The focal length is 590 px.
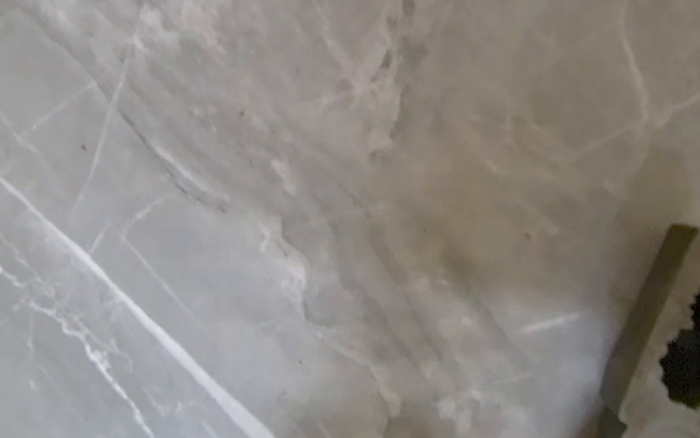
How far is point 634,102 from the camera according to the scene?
0.457 feet

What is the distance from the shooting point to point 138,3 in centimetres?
14.5

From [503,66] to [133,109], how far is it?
0.09m

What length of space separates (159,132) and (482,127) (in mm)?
80

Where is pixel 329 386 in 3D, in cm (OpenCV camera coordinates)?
(-0.6, 3.8, 14.6)

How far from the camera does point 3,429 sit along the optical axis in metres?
0.15

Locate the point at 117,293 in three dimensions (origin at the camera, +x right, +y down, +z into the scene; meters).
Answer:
(-0.061, 0.018, 0.149)

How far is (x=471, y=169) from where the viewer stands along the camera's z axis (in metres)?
0.14

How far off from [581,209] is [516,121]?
0.079 ft

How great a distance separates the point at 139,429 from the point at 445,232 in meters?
0.09

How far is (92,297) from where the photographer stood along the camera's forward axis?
0.15 meters

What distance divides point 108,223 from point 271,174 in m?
0.04

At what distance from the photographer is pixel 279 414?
0.15 meters

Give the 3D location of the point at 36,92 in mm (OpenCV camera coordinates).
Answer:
(-83, -31, 148)

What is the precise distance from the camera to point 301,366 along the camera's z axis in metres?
0.15

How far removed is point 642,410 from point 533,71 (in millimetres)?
72

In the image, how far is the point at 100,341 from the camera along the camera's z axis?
0.15 meters

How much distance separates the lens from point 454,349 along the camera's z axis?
0.14 metres
